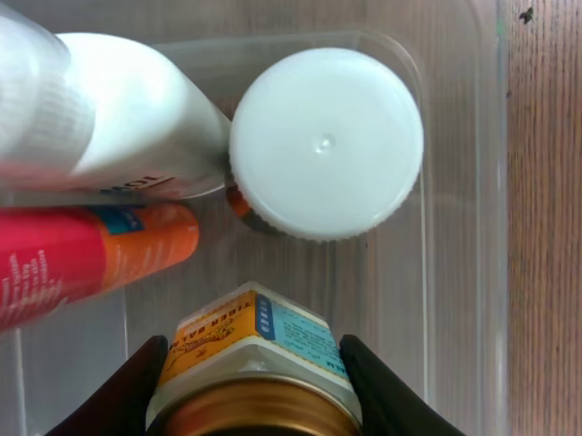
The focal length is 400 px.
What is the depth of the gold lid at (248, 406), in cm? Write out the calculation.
True span ≈ 2.9 cm
Edge pixels: (172, 406), (342, 406)
Apparent span = 342 − 172 = 170 px
Depth = focal length × true span ÷ apparent span = 400 × 2.9 ÷ 170 = 6.8 cm
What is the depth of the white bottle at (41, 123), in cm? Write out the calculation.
True span ≈ 3.1 cm
Edge pixels: (35, 189), (51, 35)
Apparent span = √((51 − 35)² + (189 − 35)²) = 155 px
Depth = focal length × true span ÷ apparent span = 400 × 3.1 ÷ 155 = 8.0 cm
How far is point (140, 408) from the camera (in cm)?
7.1
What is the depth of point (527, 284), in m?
0.17
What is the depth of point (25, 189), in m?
0.09
